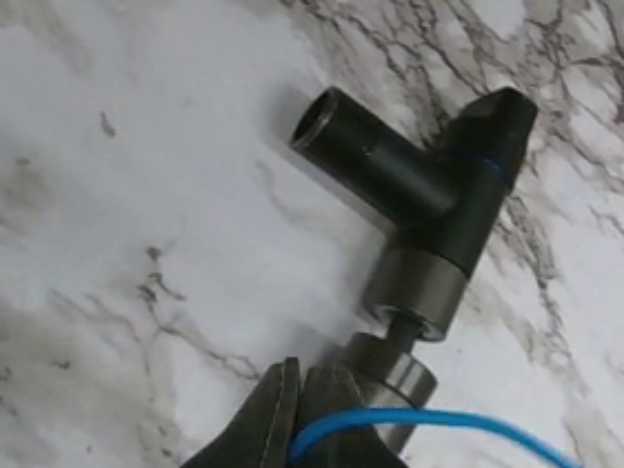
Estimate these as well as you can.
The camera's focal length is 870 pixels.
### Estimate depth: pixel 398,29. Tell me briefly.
About 26.5 cm from the camera.

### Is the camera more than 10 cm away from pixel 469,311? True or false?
true

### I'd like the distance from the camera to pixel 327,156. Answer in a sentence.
I'd say 23.0 cm.

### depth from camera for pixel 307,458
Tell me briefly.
Maybe 10.0 cm.

